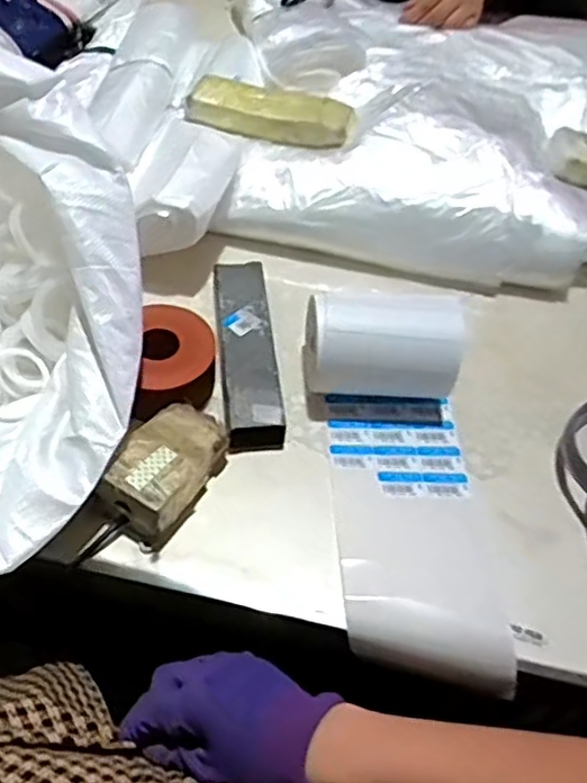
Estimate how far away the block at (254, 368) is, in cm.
65.5
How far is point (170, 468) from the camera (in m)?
0.545
